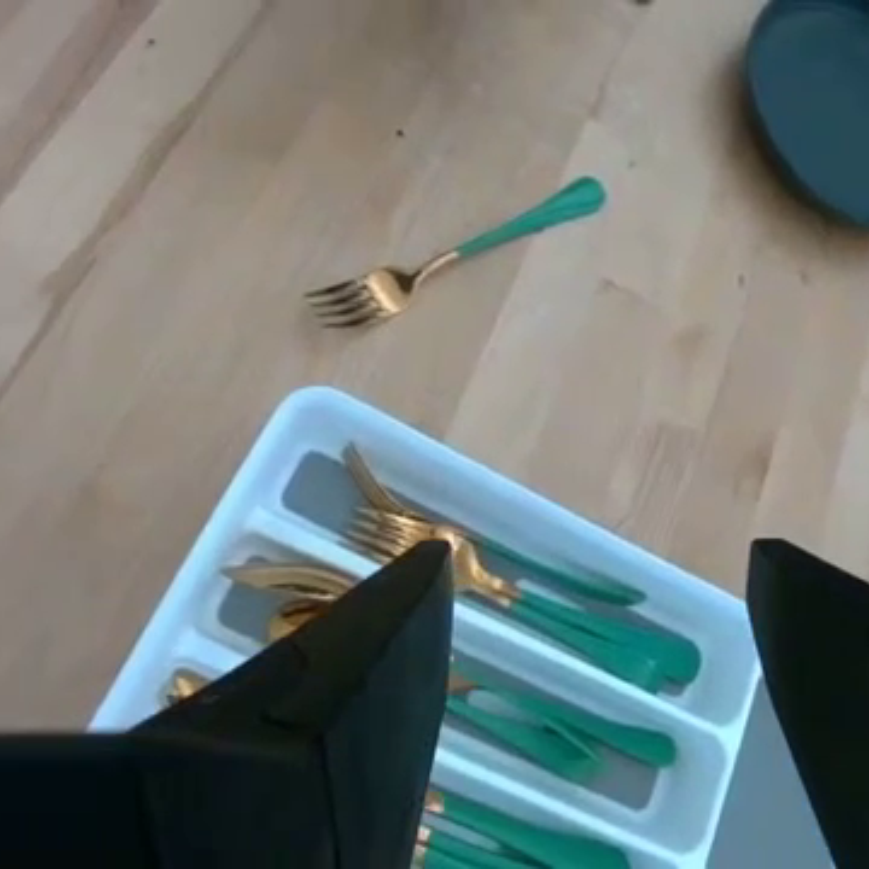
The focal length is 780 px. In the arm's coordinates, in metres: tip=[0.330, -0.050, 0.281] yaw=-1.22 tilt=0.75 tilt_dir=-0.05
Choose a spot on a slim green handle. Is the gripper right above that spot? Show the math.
Slim green handle: at (626, 662)
Spot straight below the gripper: (339, 656)
Offset right in the image ≈ 0.142 m
Offset up in the image ≈ 0.000 m
Image right, in the arm's axes = (cos(yaw), sin(yaw)) = (cos(-1.22), sin(-1.22)) = (0.344, -0.939)
Image up, in the arm's axes = (-sin(yaw), cos(yaw)) = (0.939, 0.344)
Move = offset right × image right + offset up × image up = 0.142 × (0.344, -0.939) + 0.000 × (0.939, 0.344) = (0.049, -0.133) m
New position = tip + move = (0.330, -0.050) + (0.049, -0.133) = (0.379, -0.183) m
Distance to move = √(0.049² + (-0.133)²) = 0.142 m
Lined up (within 0.02 m)? 0.142 ≥ 0.02, so no
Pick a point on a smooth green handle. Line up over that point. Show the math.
Smooth green handle: at (578, 201)
Spot straight below the gripper: (339, 656)
Offset right in the image ≈ 0.118 m
Offset up in the image ≈ 0.266 m
Image right, in the arm's axes = (cos(yaw), sin(yaw)) = (cos(-1.22), sin(-1.22)) = (0.344, -0.939)
Image up, in the arm's axes = (-sin(yaw), cos(yaw)) = (0.939, 0.344)
Move = offset right × image right + offset up × image up = 0.118 × (0.344, -0.939) + 0.266 × (0.939, 0.344) = (0.290, -0.019) m
New position = tip + move = (0.330, -0.050) + (0.290, -0.019) = (0.620, -0.069) m
Distance to move = √(0.290² + (-0.019)²) = 0.291 m
Lined up to begin with (within 0.02 m)? 0.291 ≥ 0.02, so no
